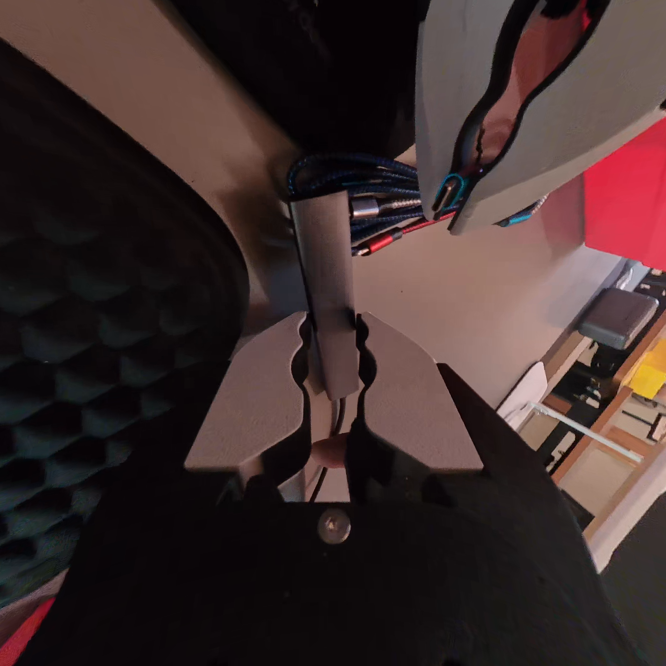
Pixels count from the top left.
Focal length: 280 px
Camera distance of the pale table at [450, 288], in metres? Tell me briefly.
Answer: The camera sees the pale table at [450, 288] at a depth of 0.208 m.
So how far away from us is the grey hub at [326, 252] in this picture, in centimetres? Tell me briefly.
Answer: Along the camera's viewing axis, the grey hub at [326, 252] is 10.7 cm out.
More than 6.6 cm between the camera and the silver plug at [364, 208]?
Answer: yes
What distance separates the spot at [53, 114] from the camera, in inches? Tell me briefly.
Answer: Relative to the camera, the spot at [53, 114] sits at a depth of 2.5 in.
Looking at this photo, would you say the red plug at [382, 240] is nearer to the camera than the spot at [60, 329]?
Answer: no
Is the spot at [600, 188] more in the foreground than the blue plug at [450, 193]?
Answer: no
